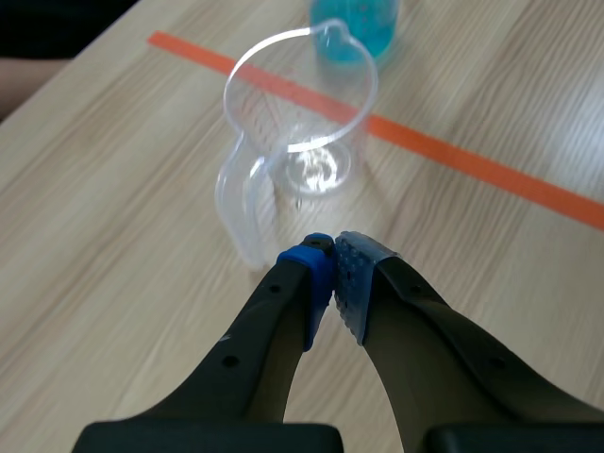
1. depth of point (37, 51) relative to point (142, 356), how much more
I need it in cm. Tell me briefly.
Estimated 27.8 cm.
2. How far is point (142, 356) to point (504, 169) in cm? Tell me briefly.
Around 29.1 cm.
3. What depth would a depth sensor at the camera report for point (468, 355) in cm? Tell me briefly.
6.6 cm or so.
4. By what amount is point (426, 48) deeper than point (352, 419) in cm? Tell me briefly.
11.8 cm behind.
5. Point (504, 169) is how far from the camera in cm? Tell me briefly.
Roughly 27.2 cm from the viewpoint.
